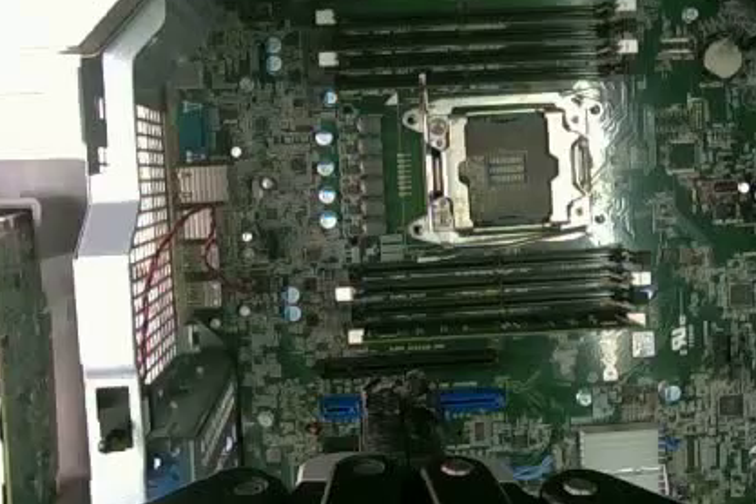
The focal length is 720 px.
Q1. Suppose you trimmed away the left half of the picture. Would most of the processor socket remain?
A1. yes

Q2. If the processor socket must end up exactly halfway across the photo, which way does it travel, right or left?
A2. left

